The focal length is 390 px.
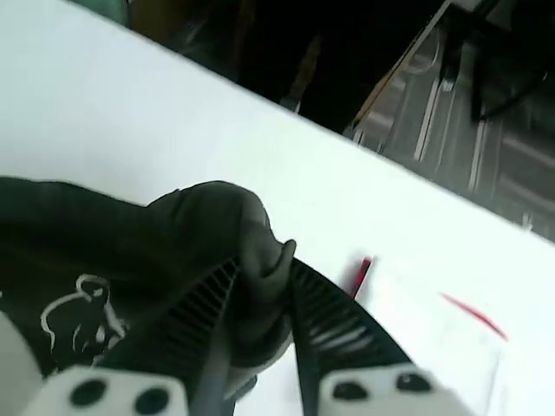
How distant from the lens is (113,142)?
0.413 metres

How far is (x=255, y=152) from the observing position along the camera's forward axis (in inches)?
17.68

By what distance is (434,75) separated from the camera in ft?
5.690

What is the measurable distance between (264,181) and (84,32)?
285mm

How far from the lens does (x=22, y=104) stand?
40.6 cm

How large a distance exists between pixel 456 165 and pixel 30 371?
5.022 feet

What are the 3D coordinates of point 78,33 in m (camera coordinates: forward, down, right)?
(0.465, -0.208, -0.246)

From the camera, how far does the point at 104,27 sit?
47.9cm

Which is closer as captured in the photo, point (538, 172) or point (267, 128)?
point (267, 128)

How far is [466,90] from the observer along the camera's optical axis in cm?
174.0

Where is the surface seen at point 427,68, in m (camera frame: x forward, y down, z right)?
(1.744, -0.624, 0.627)

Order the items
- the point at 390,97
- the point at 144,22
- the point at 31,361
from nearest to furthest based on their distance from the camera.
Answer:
the point at 31,361 < the point at 144,22 < the point at 390,97

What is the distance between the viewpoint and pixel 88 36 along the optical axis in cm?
46.7

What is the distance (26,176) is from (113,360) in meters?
0.363

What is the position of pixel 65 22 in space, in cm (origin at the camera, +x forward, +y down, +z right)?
(46.9, -22.4, -26.4)

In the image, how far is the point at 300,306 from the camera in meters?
0.108

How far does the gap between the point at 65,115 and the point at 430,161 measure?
135.0cm

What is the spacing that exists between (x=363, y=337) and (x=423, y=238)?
1.261 feet

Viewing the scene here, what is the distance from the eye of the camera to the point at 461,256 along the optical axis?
1.488ft

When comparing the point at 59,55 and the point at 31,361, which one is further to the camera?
the point at 59,55

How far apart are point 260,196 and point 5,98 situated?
282mm

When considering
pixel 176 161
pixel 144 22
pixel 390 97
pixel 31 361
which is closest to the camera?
pixel 31 361

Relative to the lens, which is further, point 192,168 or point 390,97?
point 390,97
